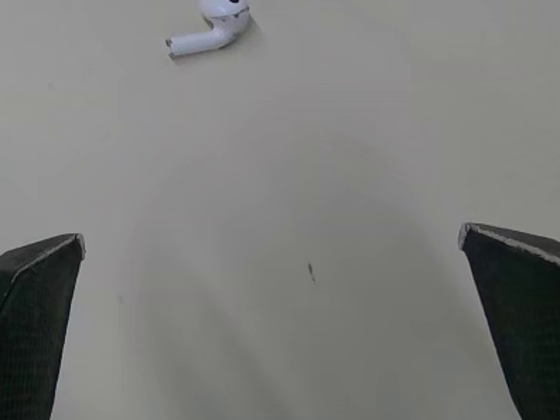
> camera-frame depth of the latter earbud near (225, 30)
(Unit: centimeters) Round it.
19
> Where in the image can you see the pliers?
Not found
